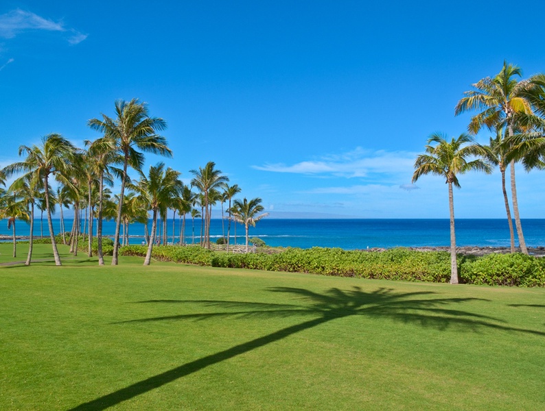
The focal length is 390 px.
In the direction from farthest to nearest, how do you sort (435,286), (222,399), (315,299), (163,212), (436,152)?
(163,212) → (436,152) → (435,286) → (315,299) → (222,399)

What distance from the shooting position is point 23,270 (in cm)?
1784

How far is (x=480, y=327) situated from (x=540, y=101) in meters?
10.2

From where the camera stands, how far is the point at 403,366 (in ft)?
21.5

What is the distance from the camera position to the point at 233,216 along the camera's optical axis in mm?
57406

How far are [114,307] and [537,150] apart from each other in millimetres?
16013

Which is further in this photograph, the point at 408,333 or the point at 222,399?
the point at 408,333

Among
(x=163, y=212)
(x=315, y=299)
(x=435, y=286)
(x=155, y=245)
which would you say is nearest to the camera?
(x=315, y=299)

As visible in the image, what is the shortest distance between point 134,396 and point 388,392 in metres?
3.44

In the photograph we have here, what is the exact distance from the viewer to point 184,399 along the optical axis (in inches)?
200

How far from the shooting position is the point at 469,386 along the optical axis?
5.77 metres

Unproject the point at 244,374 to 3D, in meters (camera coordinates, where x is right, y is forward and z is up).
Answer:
(-0.44, 5.96, -2.59)

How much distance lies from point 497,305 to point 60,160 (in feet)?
73.6

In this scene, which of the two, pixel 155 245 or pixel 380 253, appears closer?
pixel 380 253

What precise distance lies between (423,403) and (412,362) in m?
1.58

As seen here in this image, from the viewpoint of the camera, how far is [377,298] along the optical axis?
13.1 meters

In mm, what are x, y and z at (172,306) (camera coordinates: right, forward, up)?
(-2728, 10656, -2765)

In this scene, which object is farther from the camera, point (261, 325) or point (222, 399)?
point (261, 325)

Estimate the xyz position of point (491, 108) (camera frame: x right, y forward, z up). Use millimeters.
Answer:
(12704, 22672, 5644)

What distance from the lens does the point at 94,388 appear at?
529 centimetres

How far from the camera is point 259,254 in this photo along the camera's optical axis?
89.5 feet

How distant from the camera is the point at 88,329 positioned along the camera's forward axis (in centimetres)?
804

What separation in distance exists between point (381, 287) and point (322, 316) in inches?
267
